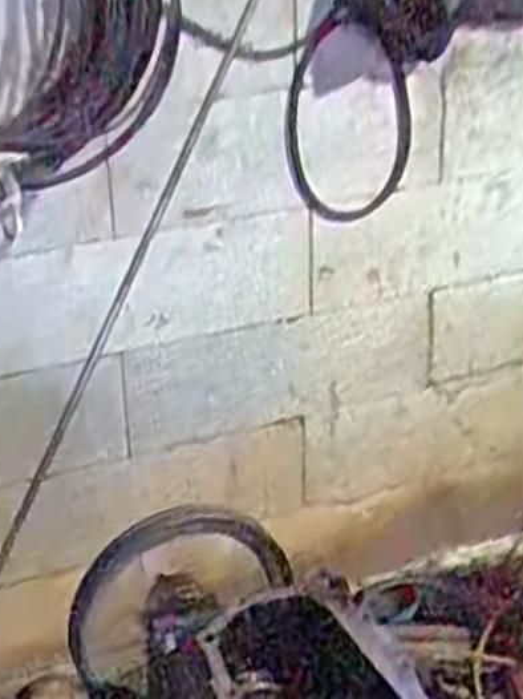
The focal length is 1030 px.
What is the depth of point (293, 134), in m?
1.635
